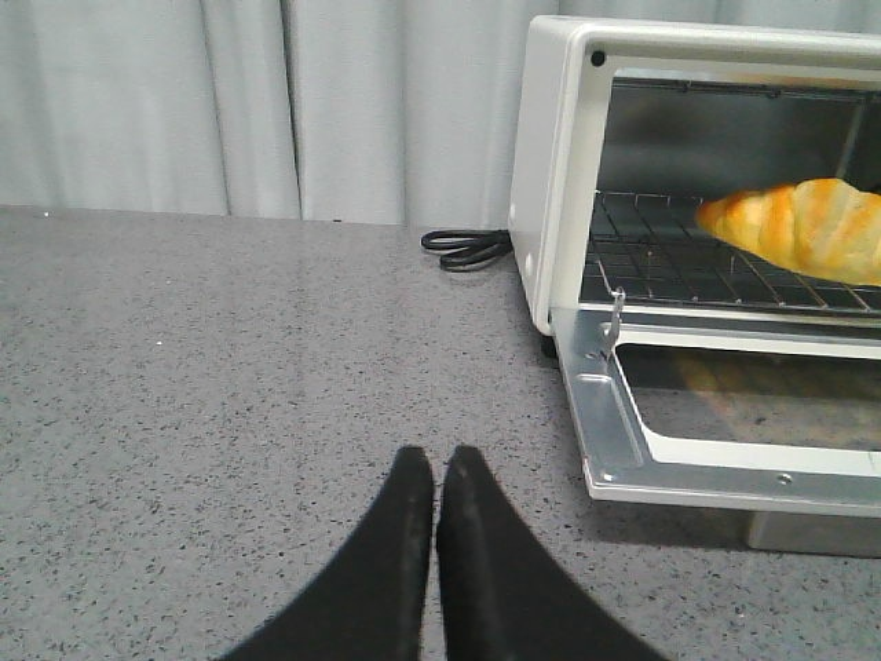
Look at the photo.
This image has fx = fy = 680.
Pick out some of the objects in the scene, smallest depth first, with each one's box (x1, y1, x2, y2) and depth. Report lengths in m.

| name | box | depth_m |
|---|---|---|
| yellow bread | [697, 179, 881, 285] | 0.372 |
| white toaster oven | [508, 17, 881, 555] | 0.447 |
| black power cord | [421, 230, 512, 271] | 0.612 |

